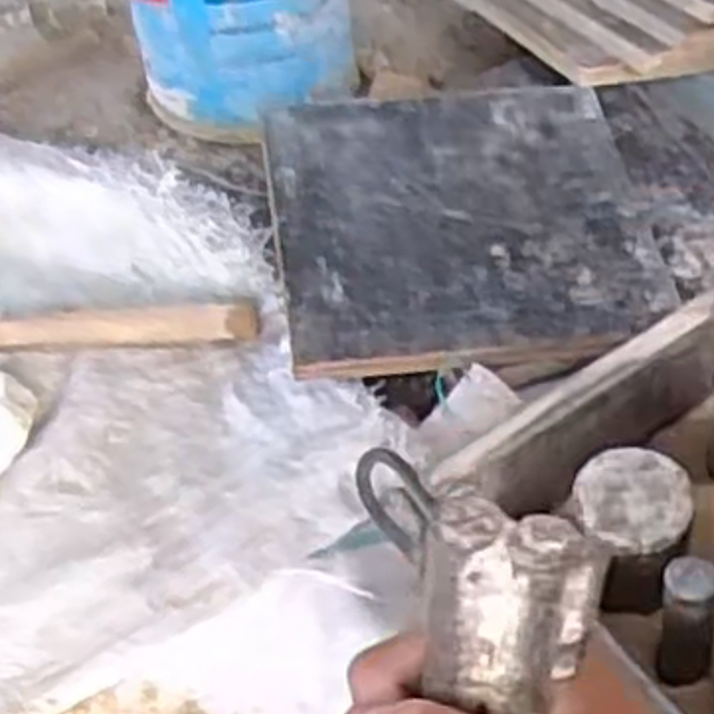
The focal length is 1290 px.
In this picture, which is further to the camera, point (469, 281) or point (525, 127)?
point (525, 127)

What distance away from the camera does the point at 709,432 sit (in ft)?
2.311

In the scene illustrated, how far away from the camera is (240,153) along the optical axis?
1.016 meters

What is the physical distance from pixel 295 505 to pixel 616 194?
32.0 centimetres

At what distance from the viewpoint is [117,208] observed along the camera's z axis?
90.2 cm

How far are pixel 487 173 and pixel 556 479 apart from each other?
0.894ft

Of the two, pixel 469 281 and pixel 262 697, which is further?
pixel 469 281

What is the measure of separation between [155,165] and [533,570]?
70.6 centimetres

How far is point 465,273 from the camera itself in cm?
82.0

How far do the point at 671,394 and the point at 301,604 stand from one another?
0.770 feet

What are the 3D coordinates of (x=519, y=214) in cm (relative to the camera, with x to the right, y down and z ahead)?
(10.8, -9.5, 85.2)

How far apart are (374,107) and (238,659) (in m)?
0.398

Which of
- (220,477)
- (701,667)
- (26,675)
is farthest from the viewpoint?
(220,477)

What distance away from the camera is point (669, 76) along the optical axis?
0.967 metres

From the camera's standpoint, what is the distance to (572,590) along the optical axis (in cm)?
27.4

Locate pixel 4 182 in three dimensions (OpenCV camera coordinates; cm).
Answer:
(-24.6, -12.2, 91.9)

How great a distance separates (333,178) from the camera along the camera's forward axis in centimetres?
86.9

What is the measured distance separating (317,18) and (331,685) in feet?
1.647

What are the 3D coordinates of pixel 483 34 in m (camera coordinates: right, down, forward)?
(0.108, -0.276, 1.095)

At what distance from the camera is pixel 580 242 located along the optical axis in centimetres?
84.4

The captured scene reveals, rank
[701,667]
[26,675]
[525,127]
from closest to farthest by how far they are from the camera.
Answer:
[701,667], [26,675], [525,127]

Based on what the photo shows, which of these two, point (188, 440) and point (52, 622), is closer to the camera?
point (52, 622)

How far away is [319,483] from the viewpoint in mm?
751
